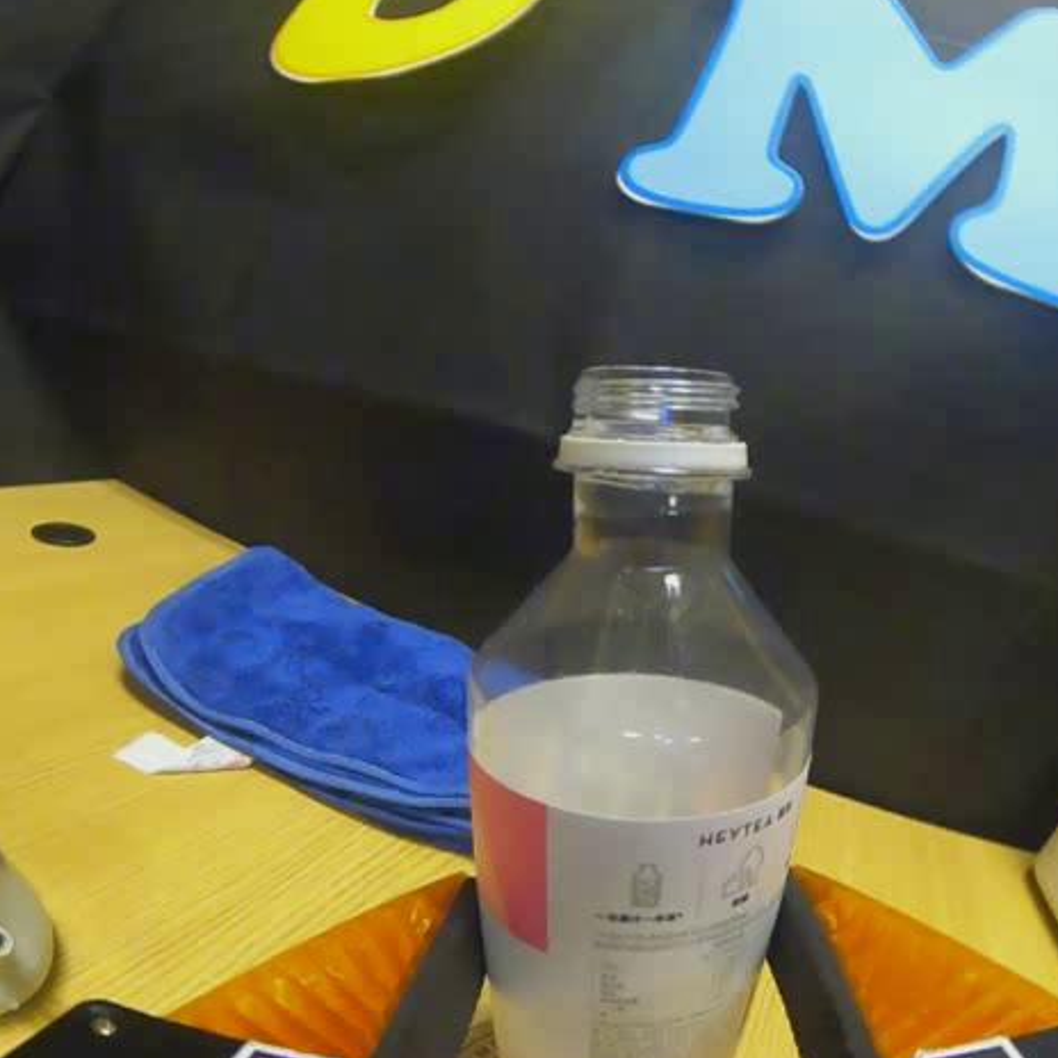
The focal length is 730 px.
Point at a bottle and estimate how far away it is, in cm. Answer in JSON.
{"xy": [644, 698], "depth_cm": 9.5}
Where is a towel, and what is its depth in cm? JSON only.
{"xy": [318, 682], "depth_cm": 32.7}
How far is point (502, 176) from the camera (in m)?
0.428
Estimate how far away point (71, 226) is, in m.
0.494
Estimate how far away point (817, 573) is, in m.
0.395
